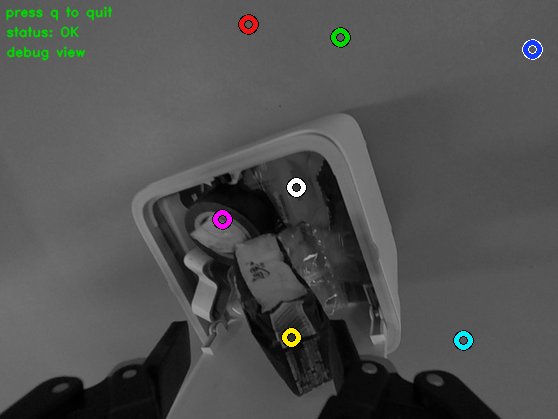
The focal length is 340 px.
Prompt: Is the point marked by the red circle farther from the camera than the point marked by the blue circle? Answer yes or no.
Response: yes

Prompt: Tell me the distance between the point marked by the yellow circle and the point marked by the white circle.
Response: ~8.1 cm

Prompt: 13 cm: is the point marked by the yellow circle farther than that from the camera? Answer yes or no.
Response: yes

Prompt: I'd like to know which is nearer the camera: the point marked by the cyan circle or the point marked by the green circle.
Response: The point marked by the green circle is nearer.

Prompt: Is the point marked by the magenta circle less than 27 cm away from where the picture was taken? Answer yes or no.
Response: yes

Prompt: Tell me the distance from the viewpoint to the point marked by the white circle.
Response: 19.3 cm from the camera.

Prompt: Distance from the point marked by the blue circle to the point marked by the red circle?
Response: They're about 20.7 cm apart.

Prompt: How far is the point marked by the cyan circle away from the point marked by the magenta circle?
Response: Close to 26.8 cm.

